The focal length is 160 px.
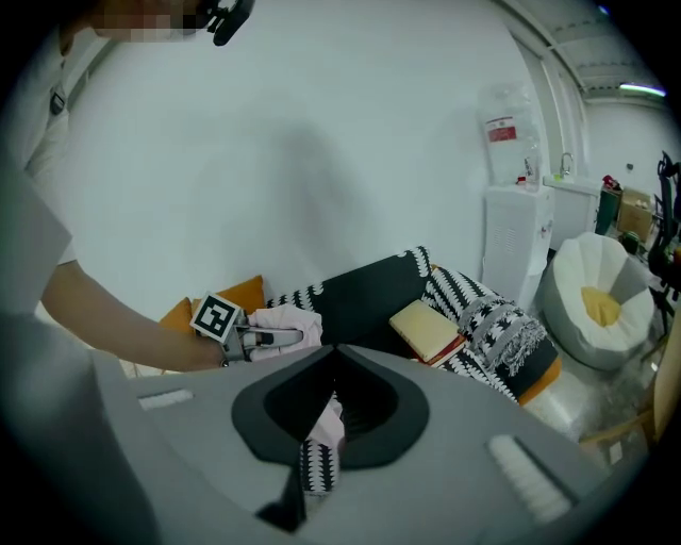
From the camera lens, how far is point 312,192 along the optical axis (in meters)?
0.61

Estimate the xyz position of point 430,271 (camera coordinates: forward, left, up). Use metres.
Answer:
(0.740, -0.467, -0.011)

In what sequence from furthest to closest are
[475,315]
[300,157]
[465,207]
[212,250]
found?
[465,207]
[212,250]
[300,157]
[475,315]

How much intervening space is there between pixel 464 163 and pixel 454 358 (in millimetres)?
917

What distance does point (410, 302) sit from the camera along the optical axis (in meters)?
0.73

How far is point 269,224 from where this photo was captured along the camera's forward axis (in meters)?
0.63

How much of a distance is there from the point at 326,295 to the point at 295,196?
45.1cm

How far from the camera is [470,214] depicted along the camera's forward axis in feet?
2.40

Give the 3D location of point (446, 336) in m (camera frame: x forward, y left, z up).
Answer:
(0.508, -0.407, -0.250)

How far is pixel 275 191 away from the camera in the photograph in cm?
58.5

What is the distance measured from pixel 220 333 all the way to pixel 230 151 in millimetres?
690

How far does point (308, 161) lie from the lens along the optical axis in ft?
1.84

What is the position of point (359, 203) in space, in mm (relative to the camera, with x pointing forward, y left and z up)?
(655, -94, 282)

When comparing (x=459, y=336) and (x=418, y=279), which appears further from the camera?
(x=418, y=279)

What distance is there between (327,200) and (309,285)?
0.39m

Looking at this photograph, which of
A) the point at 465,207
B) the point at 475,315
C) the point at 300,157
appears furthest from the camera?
the point at 465,207

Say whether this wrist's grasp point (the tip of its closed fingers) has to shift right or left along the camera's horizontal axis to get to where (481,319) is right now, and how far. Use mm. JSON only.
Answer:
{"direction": "right", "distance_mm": 522}

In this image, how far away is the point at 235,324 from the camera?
0.748ft

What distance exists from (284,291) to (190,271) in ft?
1.61

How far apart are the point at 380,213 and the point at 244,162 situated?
2.012 ft

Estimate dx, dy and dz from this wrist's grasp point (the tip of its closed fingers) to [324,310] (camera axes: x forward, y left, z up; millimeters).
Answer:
(620, 54, -134)

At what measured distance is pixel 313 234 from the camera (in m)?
0.68

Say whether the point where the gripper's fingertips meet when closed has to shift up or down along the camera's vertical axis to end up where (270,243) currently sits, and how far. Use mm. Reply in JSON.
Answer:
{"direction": "up", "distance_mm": 168}

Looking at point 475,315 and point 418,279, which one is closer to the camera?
point 475,315

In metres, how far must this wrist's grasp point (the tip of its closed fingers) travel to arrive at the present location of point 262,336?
0.22

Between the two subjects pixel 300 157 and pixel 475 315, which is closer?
pixel 475 315

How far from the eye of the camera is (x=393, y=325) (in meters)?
0.68
